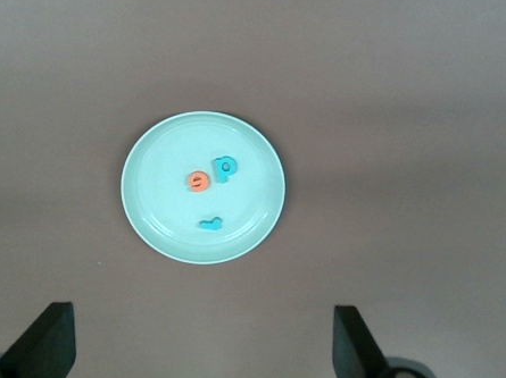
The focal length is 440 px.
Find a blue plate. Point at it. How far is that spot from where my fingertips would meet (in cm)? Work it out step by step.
Where the fingertips would meet: at (208, 315), depth ~ 16.4 cm
Blue plate: at (202, 182), depth ~ 55.1 cm
Ahead = object depth - fingertip depth = 55.1 - 16.4 = 38.7 cm
Right of the fingertips ~ -3.2 cm
Down from the fingertips ~ -2.6 cm
Distance = sqrt(ahead**2 + right**2 + down**2) = sqrt(38.7**2 + (-3.2)**2 + (-2.6)**2) = 38.9 cm
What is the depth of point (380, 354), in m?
0.117
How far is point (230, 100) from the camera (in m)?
0.530
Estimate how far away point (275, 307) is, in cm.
61.3
